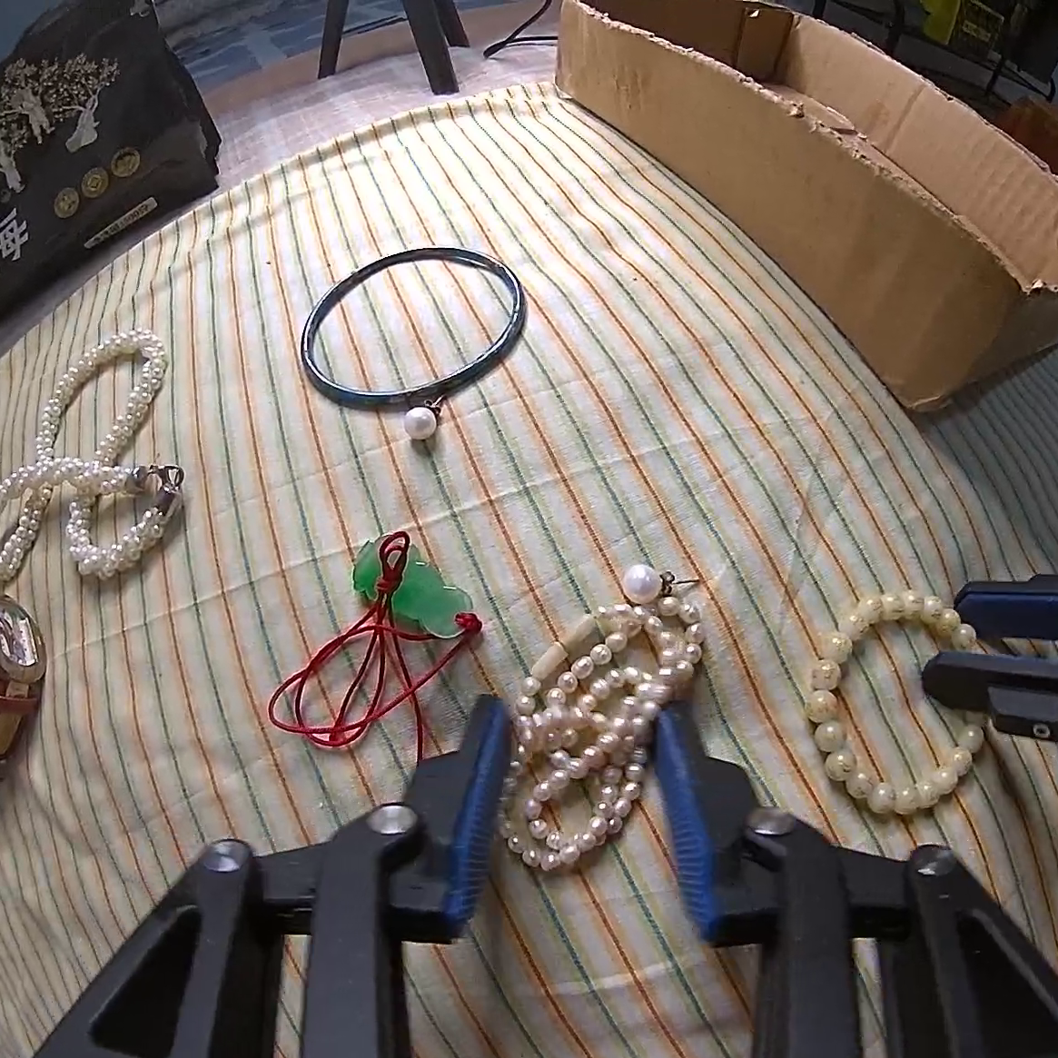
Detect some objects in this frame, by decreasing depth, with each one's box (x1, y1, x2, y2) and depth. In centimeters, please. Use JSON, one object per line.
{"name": "pearl earring", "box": [403, 400, 442, 441], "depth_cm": 13.6}
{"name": "white pearl necklace", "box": [806, 589, 985, 816], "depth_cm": 12.9}
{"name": "pearl earring", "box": [621, 563, 697, 606], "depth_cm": 12.7}
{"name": "green jade pendant", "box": [352, 539, 472, 639], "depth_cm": 12.4}
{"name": "white pearl necklace", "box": [499, 565, 704, 872], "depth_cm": 11.9}

